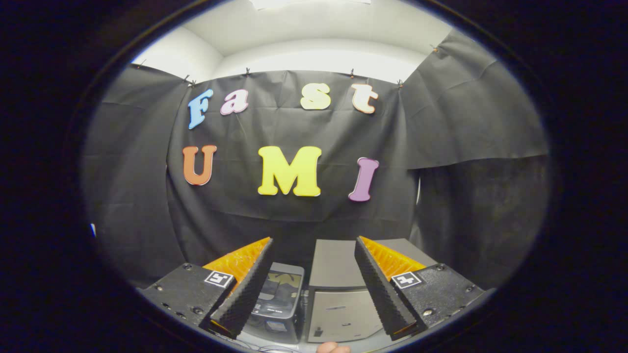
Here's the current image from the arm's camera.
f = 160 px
**Question:** What distance separates the grey box at (x=344, y=293) from the camera?
**Answer:** About 11.2 inches

**Question:** the depth at the surface at (x=344, y=68)?
**Answer:** About 35.5 inches

**Question:** What's the depth of the surface at (x=282, y=82) in this frame?
**Answer:** About 34.6 inches

**Question:** How much distance separates the camera from the surface at (x=318, y=121)?
**Answer:** About 35.0 inches

**Question:** At what distance from the camera does the surface at (x=322, y=70) appear?
**Answer:** About 34.9 inches

**Question:** distance from camera to the surface at (x=249, y=80)?
**Answer:** About 34.6 inches

**Question:** Estimate how far from the lens the surface at (x=342, y=117) is.
**Answer:** About 34.9 inches

